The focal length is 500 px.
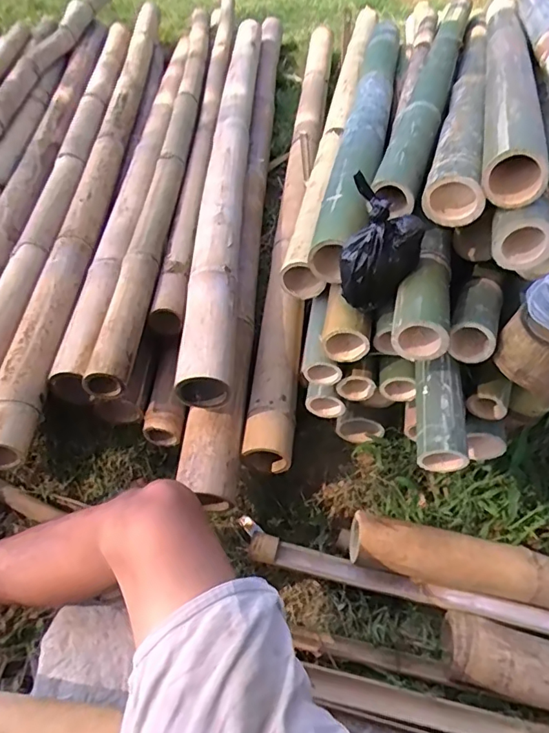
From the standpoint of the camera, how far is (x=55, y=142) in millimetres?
1252

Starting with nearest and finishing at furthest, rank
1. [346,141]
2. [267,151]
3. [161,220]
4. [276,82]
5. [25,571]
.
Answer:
[25,571], [346,141], [161,220], [267,151], [276,82]

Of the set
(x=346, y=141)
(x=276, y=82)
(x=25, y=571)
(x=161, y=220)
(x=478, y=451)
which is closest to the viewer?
(x=25, y=571)

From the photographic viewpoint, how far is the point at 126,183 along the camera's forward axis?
1042 millimetres

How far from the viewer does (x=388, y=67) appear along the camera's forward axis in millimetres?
1079

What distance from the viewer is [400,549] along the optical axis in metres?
0.729

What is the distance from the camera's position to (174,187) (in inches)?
40.78

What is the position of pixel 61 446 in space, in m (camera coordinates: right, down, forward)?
(-0.384, 0.145, 0.897)

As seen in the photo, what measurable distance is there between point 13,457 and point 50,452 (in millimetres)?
212

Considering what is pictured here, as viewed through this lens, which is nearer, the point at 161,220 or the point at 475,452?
the point at 475,452

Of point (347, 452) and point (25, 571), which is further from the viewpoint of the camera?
point (347, 452)

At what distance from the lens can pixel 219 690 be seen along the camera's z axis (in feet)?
1.427

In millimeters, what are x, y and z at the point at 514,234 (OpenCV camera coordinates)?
(267, -146, 553)

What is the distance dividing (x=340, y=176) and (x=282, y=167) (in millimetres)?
646

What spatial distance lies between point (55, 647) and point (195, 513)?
0.969ft

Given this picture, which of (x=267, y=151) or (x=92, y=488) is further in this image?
(x=267, y=151)

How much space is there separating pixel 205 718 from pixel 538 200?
2.029 feet

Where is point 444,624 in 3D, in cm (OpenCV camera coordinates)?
(25.0, 38.0, 73.4)

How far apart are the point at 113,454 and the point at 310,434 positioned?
1.148ft

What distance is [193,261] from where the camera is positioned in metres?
0.863

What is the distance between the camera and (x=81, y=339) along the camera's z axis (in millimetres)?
773

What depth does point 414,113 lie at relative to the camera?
717mm

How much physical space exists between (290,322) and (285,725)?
604 mm
